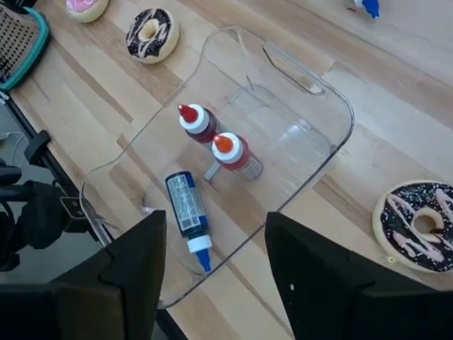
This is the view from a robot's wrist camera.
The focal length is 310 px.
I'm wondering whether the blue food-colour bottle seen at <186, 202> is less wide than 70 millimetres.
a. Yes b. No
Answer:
a
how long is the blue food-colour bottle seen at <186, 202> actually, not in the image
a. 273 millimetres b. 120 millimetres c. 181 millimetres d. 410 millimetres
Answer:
b
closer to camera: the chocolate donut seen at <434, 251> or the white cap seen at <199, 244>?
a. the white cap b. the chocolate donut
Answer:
b
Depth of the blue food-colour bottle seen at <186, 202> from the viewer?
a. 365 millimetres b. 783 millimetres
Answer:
a
